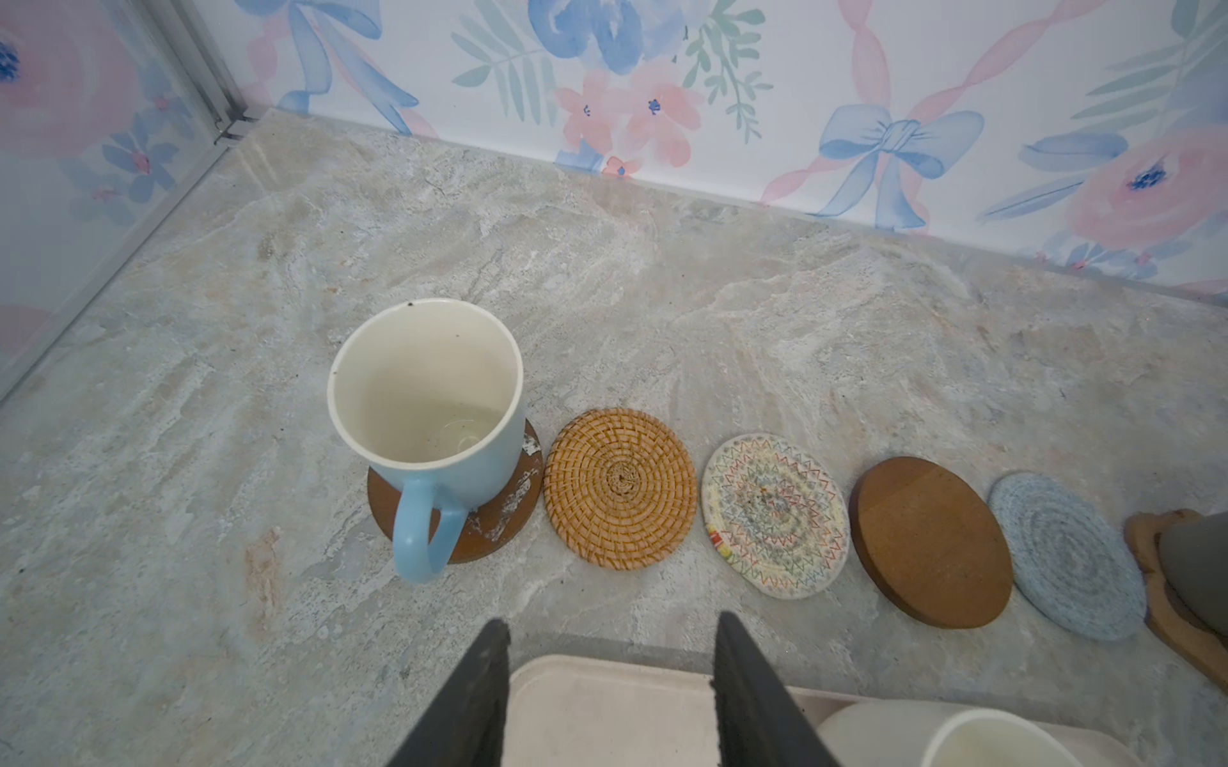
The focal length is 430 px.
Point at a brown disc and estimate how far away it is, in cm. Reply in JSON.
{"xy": [927, 534], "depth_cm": 29.8}
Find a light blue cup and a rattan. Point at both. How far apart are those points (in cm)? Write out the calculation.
Light blue cup: pixel (428, 369), depth ≈ 24.0 cm
Rattan: pixel (620, 470), depth ≈ 29.8 cm
Offset across the image ≈ 12.6 cm
Depth offset = 29.8 - 24.0 = 5.8 cm
Total distance = sqrt(offset across the image^2 + depth offset^2) = sqrt(12.6^2 + 5.8^2) = 13.9 cm
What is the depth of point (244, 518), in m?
0.262
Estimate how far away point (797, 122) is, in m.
0.421
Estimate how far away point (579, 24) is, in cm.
37.9
